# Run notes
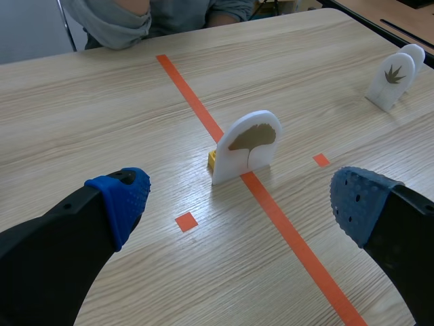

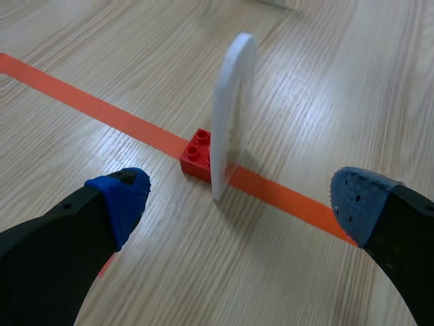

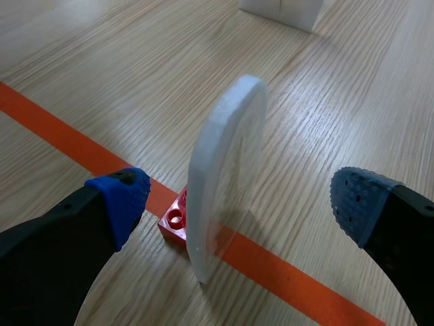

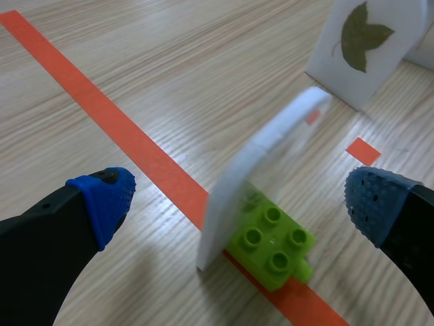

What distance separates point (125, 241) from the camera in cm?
14.4 cm.
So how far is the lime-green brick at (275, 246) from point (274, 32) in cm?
22.9 cm.
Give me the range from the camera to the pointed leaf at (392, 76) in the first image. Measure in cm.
44.2 cm.
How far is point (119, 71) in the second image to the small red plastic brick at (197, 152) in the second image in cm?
13.7 cm.
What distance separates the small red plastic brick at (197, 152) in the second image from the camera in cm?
19.5 cm.
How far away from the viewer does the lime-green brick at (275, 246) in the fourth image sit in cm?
12.7 cm.
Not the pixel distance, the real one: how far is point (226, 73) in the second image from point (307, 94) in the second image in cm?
17.2 cm.
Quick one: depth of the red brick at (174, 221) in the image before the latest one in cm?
15.0 cm.
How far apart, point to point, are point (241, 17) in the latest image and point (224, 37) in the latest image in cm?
4.3 cm.
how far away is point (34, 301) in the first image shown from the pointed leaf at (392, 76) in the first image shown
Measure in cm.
53.8 cm.
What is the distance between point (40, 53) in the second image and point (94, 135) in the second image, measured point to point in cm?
12.8 cm.
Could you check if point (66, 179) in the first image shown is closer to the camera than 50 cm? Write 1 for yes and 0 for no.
1
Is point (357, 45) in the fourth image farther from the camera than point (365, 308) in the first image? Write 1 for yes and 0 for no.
0
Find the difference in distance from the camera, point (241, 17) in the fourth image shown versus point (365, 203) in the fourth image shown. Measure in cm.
18.3 cm.
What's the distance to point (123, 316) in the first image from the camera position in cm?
24.7 cm.
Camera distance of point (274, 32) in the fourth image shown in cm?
27.0 cm.
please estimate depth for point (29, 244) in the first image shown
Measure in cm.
6.2 cm.
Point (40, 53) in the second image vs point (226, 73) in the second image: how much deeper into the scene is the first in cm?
15.5 cm.
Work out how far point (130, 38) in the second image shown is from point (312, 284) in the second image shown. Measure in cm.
29.3 cm.
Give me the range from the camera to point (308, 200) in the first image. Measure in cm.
34.5 cm.
